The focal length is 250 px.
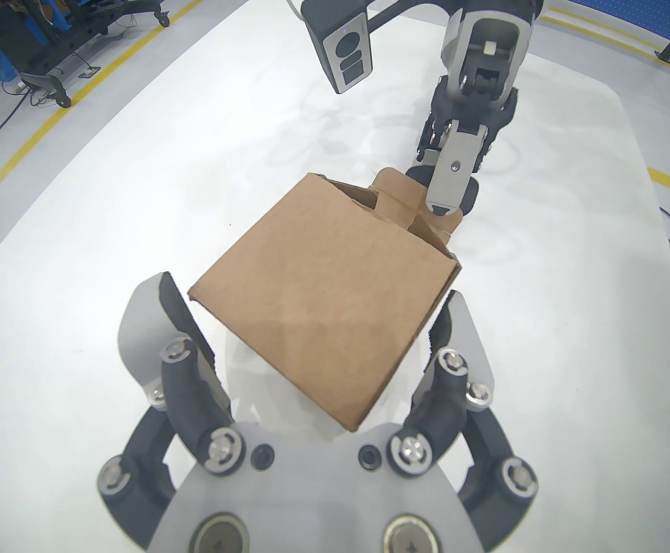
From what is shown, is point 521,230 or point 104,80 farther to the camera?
point 104,80

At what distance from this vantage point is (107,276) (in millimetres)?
185

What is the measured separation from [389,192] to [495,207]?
0.105 metres

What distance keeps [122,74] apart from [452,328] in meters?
2.159

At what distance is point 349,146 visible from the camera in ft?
0.793

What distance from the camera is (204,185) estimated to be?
8.70 inches

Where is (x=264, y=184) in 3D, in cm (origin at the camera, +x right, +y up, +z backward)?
(-4.9, 8.5, -22.2)

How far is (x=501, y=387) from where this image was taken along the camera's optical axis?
0.526 ft

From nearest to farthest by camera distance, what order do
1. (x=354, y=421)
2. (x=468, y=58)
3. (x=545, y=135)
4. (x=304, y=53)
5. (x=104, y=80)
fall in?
(x=354, y=421) → (x=468, y=58) → (x=545, y=135) → (x=304, y=53) → (x=104, y=80)

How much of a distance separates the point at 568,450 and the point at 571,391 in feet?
0.124

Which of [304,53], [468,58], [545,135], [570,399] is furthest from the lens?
[304,53]

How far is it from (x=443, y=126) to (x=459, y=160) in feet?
0.086

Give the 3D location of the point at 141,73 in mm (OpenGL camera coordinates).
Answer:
(-1042, 1210, -1358)

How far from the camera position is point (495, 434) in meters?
0.073

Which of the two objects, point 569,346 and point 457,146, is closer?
point 457,146

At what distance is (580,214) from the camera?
219 millimetres

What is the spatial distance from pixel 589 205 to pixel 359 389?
29.8cm

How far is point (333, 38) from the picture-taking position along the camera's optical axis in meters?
0.147

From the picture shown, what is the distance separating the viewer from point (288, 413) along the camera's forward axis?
152mm

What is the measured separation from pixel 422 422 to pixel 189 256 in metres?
0.189

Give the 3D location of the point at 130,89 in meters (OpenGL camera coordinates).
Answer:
(-1.053, 1.064, -1.296)

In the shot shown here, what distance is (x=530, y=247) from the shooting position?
203 mm

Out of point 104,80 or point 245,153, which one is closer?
point 245,153
